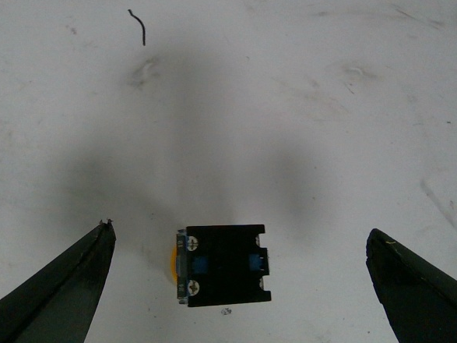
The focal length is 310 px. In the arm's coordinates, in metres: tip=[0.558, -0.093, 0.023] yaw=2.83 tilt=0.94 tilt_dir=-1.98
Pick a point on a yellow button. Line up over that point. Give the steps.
Yellow button: pixel (223, 266)
Where the gripper would land: (222, 236)
Error right in the image ≈ 0.000 m
Error up in the image ≈ -0.010 m
Image right, in the arm's axes = (cos(yaw), sin(yaw)) = (cos(2.83), sin(2.83)) = (-0.952, 0.307)
Image up, in the arm's axes = (-sin(yaw), cos(yaw)) = (-0.307, -0.952)
Move = error right × image right + error up × image up = 0.000 × (-0.952, 0.307) + (-0.010) × (-0.307, -0.952) = (0.003, 0.010) m
New position = tip + move = (0.558, -0.093) + (0.003, 0.010) = (0.561, -0.083) m
Distance to move = √(0.003² + 0.010²) = 0.010 m
Lined up before moving (within 0.02 m)? 0.010 < 0.02, so yes
